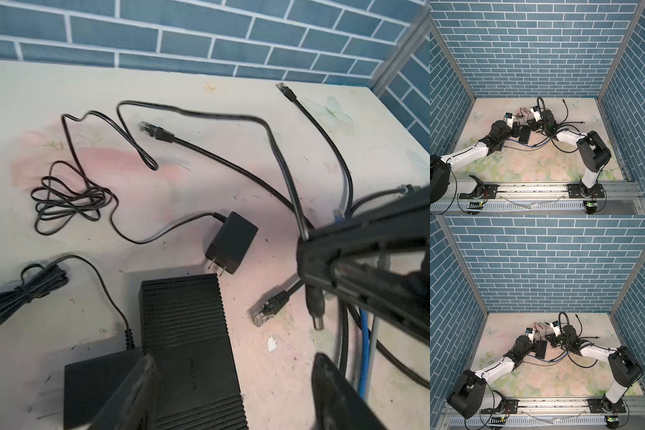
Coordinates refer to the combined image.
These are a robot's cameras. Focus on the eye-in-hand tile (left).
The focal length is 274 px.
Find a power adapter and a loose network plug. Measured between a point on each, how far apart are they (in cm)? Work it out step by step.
Power adapter: at (233, 243), depth ≈ 27.7 cm
Loose network plug: at (268, 310), depth ≈ 26.4 cm
Gap across the image ≈ 6.7 cm
Depth gap = 27.7 − 26.4 = 1.3 cm
Total distance = √(gap across the image² + depth gap²) = √(6.7² + 1.3²) = 6.8 cm
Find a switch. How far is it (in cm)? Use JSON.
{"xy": [190, 347], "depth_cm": 21.1}
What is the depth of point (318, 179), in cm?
42.1
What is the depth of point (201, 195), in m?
0.332
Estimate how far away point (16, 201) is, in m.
0.256
